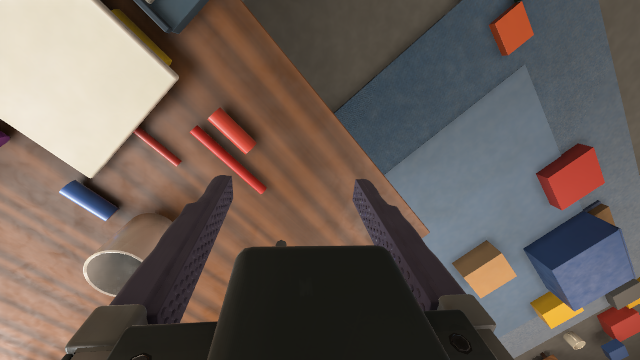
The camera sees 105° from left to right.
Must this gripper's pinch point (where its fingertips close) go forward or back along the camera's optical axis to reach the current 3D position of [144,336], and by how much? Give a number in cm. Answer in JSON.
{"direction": "back", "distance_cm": 11.6}

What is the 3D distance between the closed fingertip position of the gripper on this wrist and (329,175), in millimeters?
262

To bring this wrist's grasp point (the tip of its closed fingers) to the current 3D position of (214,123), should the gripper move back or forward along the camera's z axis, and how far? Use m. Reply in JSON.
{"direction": "forward", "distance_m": 0.181}

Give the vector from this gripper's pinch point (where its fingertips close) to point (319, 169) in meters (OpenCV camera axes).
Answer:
(0.016, -0.024, 0.253)

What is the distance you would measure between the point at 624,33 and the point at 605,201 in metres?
0.940

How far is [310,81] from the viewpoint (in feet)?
3.453

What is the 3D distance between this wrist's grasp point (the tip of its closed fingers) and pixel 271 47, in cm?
25.9

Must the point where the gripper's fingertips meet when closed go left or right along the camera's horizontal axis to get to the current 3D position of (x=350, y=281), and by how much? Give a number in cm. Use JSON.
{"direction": "right", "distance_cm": 2.2}

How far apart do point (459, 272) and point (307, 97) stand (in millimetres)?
1547

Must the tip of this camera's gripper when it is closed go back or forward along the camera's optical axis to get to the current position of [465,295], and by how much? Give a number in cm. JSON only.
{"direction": "back", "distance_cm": 8.7}

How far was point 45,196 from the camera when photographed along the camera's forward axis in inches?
15.17

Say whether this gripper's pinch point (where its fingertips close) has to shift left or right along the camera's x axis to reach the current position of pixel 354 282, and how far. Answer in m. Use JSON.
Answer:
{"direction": "right", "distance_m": 0.023}

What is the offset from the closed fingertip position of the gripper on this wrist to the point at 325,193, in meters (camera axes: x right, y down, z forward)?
(0.027, 0.018, 0.273)

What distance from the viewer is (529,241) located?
1.547m

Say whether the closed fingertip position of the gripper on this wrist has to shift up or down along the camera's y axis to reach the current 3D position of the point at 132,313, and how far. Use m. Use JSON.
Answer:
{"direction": "down", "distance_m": 0.029}

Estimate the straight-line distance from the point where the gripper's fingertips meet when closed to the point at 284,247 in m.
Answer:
0.119

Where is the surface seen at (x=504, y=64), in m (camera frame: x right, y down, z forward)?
(0.815, -0.510, 1.093)

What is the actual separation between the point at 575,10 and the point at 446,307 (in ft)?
5.237

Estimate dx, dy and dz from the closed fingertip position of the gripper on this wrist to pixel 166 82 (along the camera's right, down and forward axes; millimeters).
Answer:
(-175, -127, 141)

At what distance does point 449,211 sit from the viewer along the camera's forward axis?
1.379 m
